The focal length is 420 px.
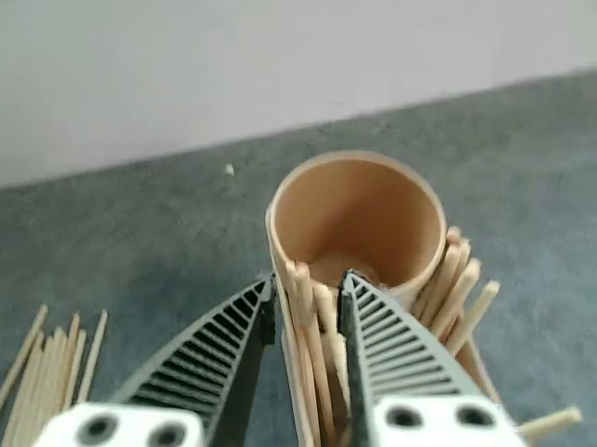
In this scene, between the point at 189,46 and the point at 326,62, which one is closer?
the point at 189,46

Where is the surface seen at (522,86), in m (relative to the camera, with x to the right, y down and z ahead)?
(0.294, -0.181, 0.555)

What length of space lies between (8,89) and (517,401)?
485 mm

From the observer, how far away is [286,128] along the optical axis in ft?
1.637

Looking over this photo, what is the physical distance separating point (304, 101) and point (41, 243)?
304 mm

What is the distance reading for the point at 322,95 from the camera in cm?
48.0

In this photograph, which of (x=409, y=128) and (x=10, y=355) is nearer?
(x=10, y=355)

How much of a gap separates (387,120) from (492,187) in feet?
0.486

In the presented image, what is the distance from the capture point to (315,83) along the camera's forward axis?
465 mm

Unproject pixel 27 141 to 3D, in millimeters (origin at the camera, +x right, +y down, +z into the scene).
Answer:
(-265, -81, 413)

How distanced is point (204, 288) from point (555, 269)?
308mm

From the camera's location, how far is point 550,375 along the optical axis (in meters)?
0.313

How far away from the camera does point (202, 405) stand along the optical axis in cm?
8.3

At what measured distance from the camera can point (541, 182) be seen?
1.451 ft

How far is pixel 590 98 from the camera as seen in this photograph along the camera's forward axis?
0.539 m

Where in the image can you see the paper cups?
(359, 213)

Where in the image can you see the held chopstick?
(316, 361)

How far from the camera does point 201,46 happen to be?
1.295 ft

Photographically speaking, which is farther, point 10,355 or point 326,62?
point 326,62
